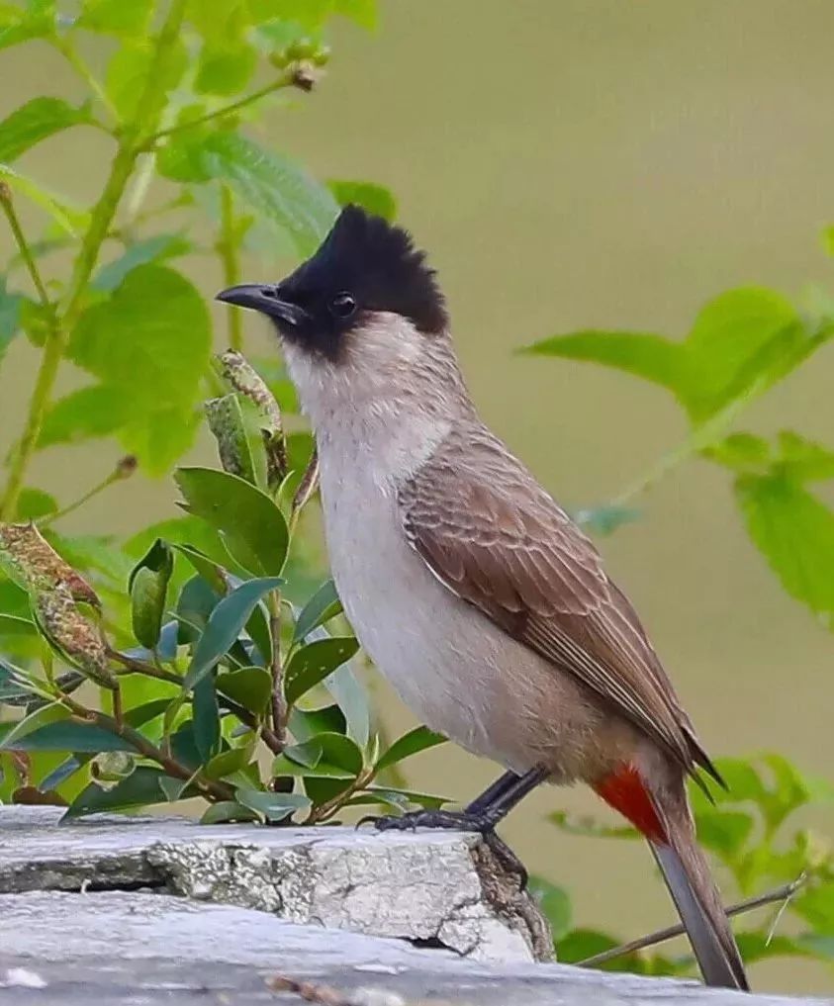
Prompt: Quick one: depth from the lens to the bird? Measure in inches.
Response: 26.1 in

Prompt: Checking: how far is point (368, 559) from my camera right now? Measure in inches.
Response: 25.8 in

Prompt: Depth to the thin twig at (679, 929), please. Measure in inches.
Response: 23.9 in

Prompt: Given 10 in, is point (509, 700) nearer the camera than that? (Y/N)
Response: N

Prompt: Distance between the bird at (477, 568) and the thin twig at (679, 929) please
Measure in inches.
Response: 4.0 in

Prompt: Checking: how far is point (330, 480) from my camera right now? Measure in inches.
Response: 26.7 in

